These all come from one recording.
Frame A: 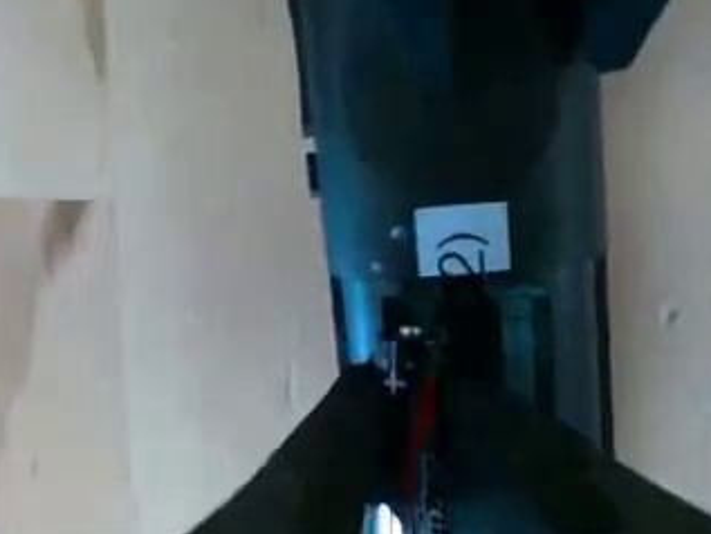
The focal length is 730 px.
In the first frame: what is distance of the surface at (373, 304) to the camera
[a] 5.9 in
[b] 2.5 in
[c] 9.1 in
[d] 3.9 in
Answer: [d] 3.9 in
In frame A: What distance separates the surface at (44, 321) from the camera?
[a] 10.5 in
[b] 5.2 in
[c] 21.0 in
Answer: [b] 5.2 in
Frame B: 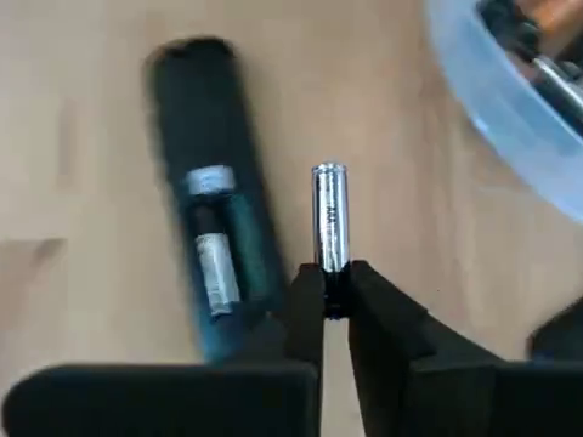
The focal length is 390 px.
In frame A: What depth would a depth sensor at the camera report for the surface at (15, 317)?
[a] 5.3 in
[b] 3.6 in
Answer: [a] 5.3 in
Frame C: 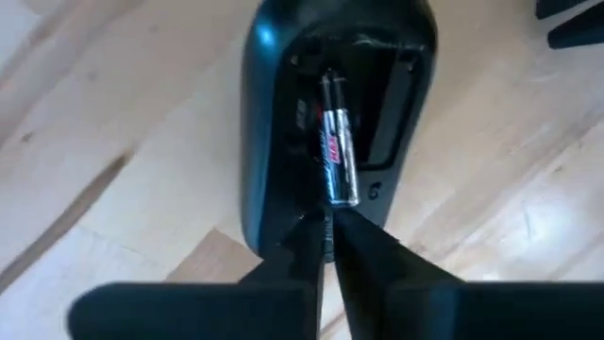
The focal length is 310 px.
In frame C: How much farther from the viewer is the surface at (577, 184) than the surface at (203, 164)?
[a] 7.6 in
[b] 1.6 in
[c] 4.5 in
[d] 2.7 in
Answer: [d] 2.7 in
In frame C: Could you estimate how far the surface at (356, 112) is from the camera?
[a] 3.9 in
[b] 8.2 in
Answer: [a] 3.9 in
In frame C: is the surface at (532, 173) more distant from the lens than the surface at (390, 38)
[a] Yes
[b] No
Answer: [a] Yes
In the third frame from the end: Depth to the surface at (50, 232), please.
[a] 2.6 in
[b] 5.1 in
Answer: [b] 5.1 in
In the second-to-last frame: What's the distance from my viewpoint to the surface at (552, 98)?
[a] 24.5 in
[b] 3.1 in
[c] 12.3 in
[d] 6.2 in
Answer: [d] 6.2 in
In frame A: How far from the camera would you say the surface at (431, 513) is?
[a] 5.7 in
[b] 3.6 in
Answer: [b] 3.6 in
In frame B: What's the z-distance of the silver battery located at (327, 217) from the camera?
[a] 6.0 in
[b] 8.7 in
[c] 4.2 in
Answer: [c] 4.2 in
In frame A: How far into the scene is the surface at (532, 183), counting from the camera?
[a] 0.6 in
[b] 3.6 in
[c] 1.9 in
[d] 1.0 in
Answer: [b] 3.6 in
